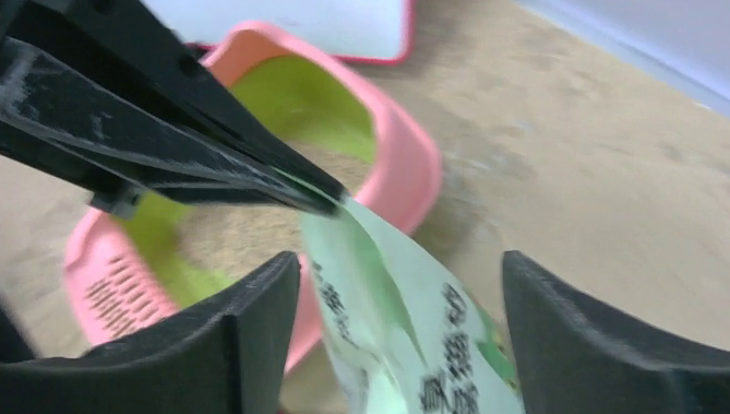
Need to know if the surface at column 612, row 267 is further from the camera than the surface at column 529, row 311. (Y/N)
Y.
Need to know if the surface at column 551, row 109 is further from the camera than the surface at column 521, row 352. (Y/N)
Y.
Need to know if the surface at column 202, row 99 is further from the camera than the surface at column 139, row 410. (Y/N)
Y.
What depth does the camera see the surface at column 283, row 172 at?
Roughly 7.6 inches.
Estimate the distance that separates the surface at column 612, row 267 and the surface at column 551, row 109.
Roughly 7.5 inches.
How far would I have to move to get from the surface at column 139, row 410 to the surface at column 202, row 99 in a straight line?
Roughly 5.3 inches.
